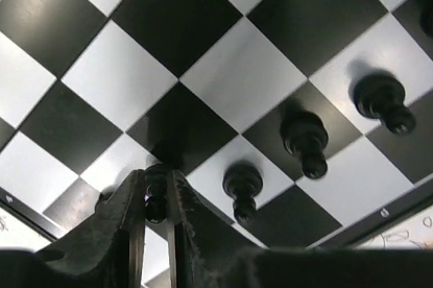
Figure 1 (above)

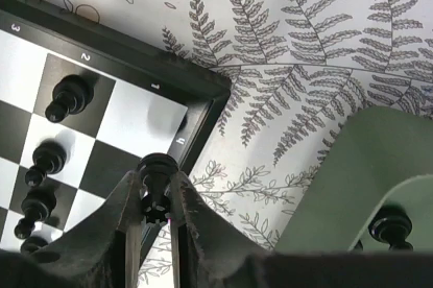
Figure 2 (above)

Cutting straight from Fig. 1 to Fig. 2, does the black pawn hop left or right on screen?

left

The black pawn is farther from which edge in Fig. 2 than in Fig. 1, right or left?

right

